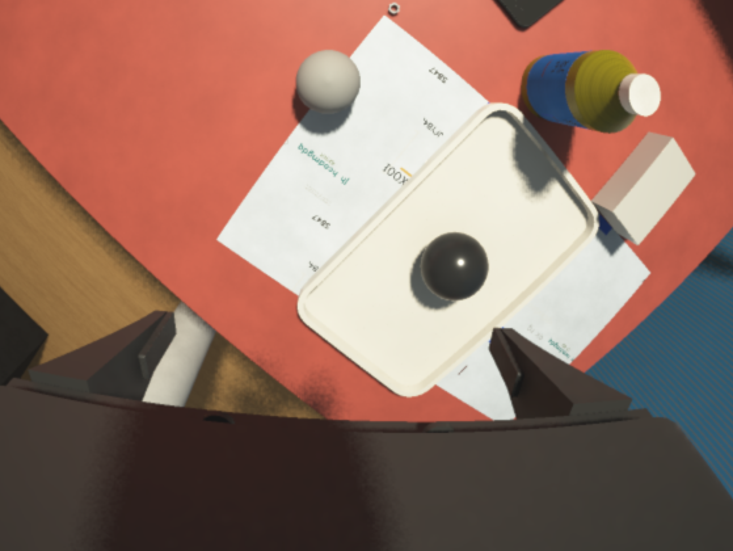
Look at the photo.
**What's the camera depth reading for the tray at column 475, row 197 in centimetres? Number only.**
45.1

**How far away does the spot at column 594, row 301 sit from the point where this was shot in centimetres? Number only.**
51.4

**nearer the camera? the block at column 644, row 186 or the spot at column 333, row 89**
spot at column 333, row 89

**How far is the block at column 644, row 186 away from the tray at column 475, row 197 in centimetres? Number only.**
18.3

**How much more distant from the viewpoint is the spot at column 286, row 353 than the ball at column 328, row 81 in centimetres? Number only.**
16.3

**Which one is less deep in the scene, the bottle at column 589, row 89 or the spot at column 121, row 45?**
bottle at column 589, row 89

